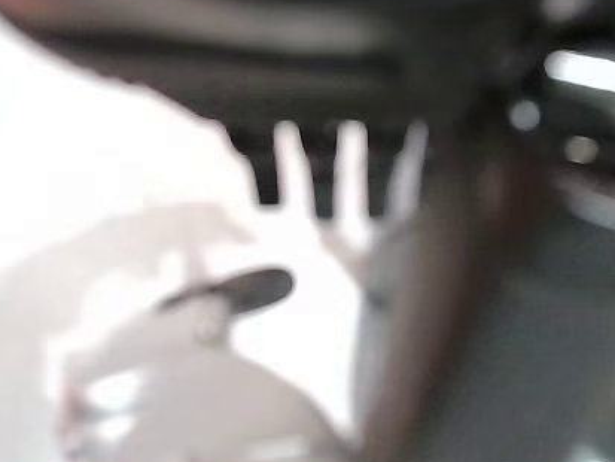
<question>Say which is more distant from the camera: the surface at (435, 105) or the surface at (335, 349). Tell me briefly.</question>
<answer>The surface at (335, 349) sits farther back.</answer>
<question>Need depth of the surface at (233, 386) from the camera. Tell me briefly.</question>
<answer>Depth: 16.1 centimeters.</answer>
<question>Less than 2 centimeters from the camera: is that where the surface at (611, 127) is? (Y/N)</question>
<answer>N</answer>
<question>From this vantage point, how far off is the surface at (265, 446)? Tell me briefly.</question>
<answer>12.6 centimeters.</answer>
<question>Give me the depth of the surface at (451, 133). Tell me briefly.</question>
<answer>Depth: 6.1 centimeters.</answer>
<question>How far off is the surface at (580, 339) from whoever took this picture? Tell me briefly.</question>
<answer>It's roughly 5.2 centimeters from the lens.</answer>
